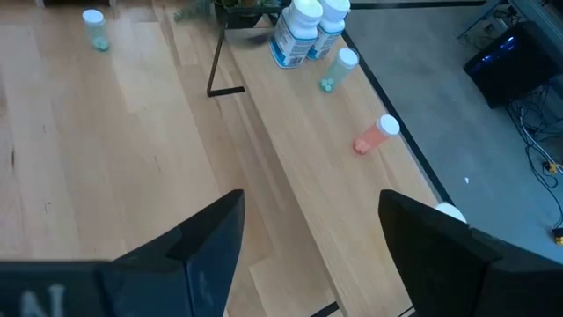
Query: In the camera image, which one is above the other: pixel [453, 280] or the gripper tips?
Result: In the camera image, the gripper tips are above pixel [453, 280].
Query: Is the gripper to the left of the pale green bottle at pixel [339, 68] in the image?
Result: yes
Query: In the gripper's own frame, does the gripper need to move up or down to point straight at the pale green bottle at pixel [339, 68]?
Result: You'd move up.
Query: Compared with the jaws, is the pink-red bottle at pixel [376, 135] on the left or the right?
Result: I'm going with right.
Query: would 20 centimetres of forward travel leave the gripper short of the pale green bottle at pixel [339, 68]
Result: yes
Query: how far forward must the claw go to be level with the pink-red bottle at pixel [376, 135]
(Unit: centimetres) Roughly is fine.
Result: That'd be 23 centimetres.
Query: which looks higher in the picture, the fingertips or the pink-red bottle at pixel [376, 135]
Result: In the picture, the pink-red bottle at pixel [376, 135] appears higher than the fingertips.
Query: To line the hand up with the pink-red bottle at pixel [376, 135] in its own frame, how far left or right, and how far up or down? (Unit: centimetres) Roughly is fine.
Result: Move the gripper 10 centimetres right and 4 centimetres down.
